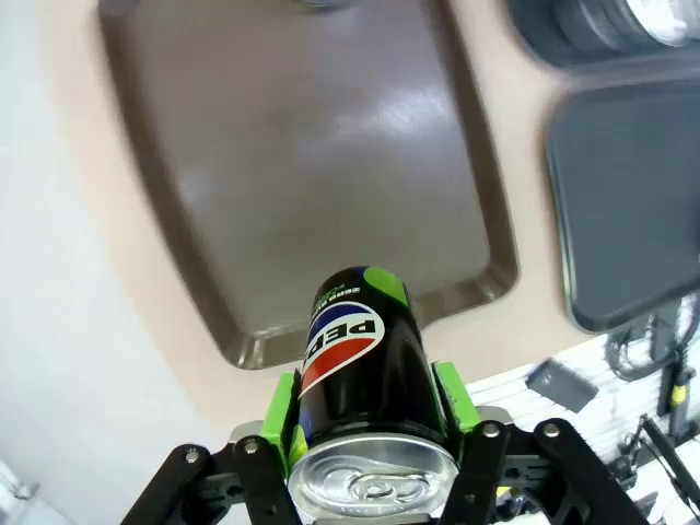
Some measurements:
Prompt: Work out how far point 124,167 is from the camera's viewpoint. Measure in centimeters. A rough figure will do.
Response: 32 centimeters

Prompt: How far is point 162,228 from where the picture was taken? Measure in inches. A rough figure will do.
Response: 13 inches

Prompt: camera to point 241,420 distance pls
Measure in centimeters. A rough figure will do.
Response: 44 centimeters

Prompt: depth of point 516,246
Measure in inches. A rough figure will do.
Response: 13 inches

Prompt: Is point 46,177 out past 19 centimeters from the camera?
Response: yes

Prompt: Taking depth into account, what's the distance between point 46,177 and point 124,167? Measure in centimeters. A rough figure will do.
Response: 11 centimeters

